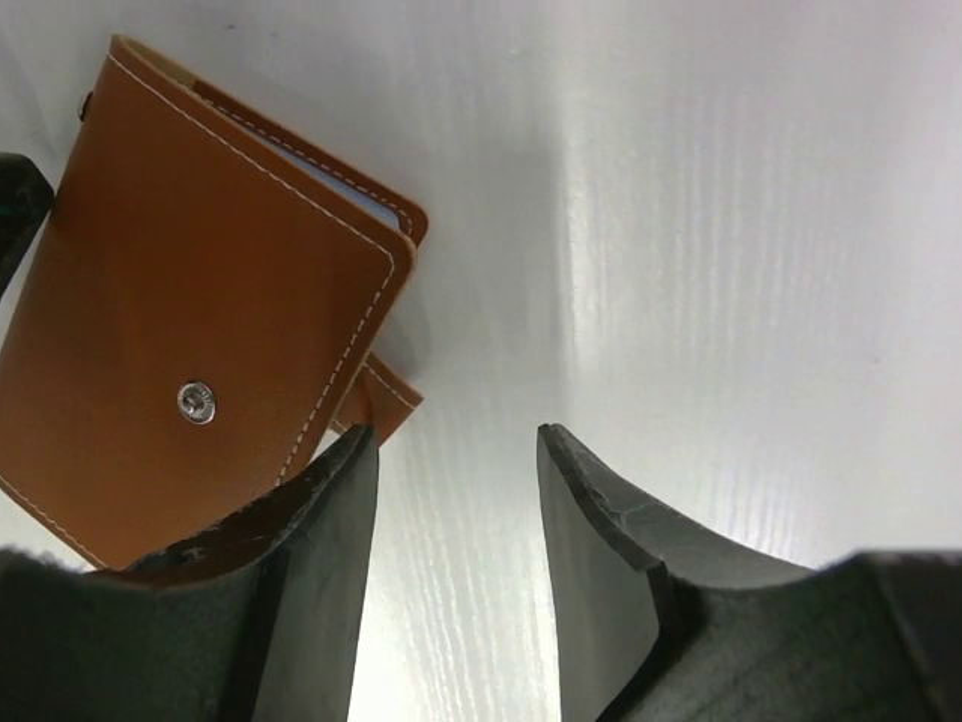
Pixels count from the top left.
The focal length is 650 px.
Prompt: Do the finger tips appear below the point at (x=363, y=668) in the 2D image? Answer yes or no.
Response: no

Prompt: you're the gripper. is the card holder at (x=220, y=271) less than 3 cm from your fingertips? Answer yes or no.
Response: no

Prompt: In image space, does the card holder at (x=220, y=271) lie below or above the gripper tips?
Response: above

